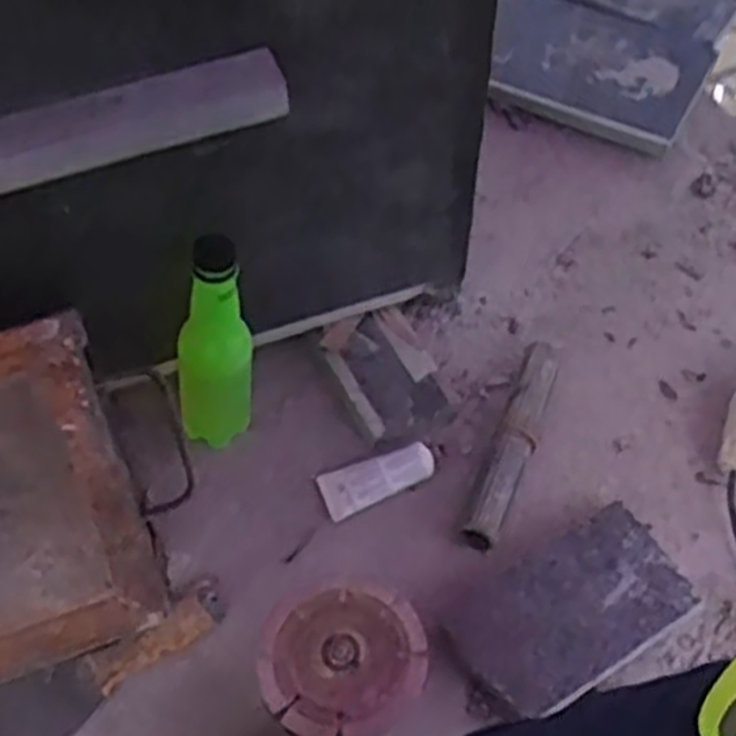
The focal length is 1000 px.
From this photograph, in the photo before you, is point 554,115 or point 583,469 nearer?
point 583,469

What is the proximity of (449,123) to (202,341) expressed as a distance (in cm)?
24.7

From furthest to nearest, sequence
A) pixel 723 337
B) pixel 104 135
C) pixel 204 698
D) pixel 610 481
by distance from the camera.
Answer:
pixel 723 337 > pixel 610 481 > pixel 204 698 > pixel 104 135

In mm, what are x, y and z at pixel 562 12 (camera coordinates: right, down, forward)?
(222, -406, 1138)

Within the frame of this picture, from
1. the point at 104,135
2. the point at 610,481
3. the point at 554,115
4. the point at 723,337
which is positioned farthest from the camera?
the point at 554,115

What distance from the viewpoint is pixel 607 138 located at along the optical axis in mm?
1044

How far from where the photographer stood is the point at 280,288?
0.811m

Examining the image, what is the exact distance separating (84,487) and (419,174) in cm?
35.0

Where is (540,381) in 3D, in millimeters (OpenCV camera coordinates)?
(144, 11, 831)

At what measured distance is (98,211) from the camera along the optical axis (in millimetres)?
674

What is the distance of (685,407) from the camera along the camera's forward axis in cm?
86.5

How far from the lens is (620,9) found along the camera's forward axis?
1161 millimetres

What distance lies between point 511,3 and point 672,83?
216mm

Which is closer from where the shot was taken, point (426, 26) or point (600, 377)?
point (426, 26)

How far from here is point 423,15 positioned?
2.179 ft

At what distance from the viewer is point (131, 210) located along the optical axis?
686 millimetres

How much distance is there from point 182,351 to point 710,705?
1.554 ft

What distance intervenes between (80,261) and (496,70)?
576 millimetres

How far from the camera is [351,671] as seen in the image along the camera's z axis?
63.6cm

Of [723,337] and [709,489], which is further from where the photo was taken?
[723,337]

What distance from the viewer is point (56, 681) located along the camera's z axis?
0.710 metres

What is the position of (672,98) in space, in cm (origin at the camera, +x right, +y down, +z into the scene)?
(31.9, -28.2, 104.2)

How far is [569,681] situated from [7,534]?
39.0cm
